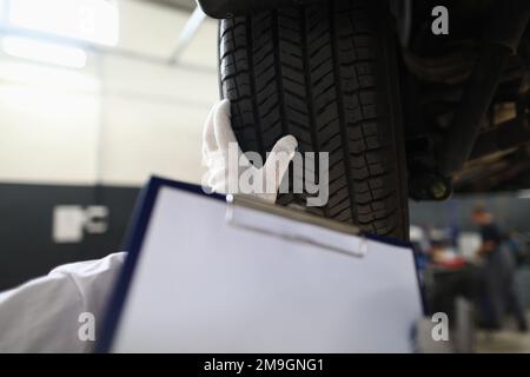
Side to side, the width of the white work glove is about 110 millimetres.
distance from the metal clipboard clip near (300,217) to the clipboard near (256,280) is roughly 57 millimetres
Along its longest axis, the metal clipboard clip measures 111 millimetres.
